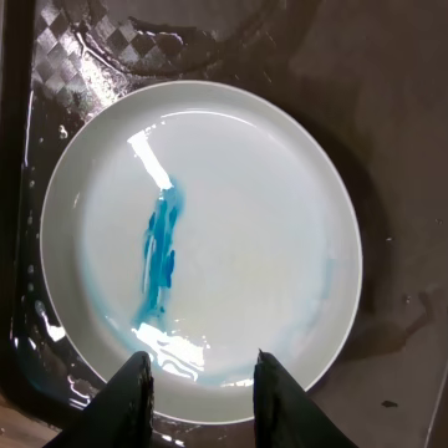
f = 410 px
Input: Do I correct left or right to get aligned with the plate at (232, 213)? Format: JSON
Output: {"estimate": "right"}
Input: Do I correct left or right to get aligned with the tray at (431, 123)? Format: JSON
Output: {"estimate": "right"}
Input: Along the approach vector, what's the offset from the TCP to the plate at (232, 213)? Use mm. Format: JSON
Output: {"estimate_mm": 133}
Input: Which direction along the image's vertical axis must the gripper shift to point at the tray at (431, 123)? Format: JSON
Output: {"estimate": "up"}
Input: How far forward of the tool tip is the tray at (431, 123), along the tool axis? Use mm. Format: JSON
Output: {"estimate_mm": 117}
